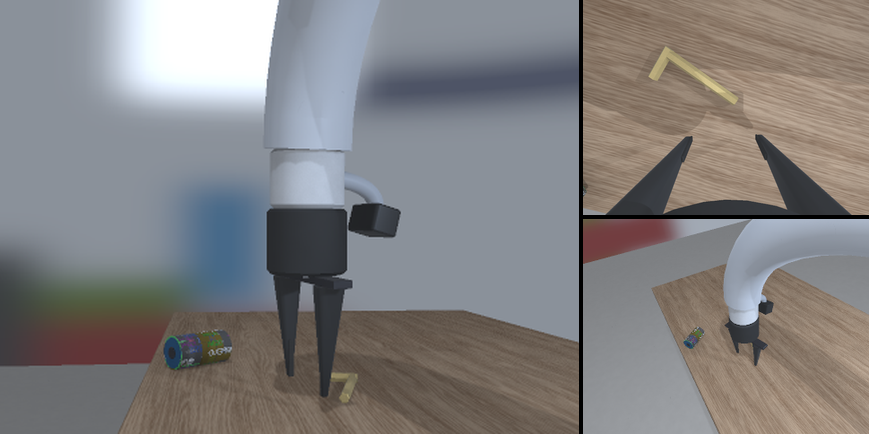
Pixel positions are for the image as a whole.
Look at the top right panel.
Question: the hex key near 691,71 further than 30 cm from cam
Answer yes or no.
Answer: No

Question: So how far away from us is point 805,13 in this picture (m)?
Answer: 0.115 m

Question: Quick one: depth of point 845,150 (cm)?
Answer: 14.3 cm

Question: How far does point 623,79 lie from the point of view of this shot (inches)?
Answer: 5.1 in

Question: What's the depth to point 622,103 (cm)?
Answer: 13.5 cm

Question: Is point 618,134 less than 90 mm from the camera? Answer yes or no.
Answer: No

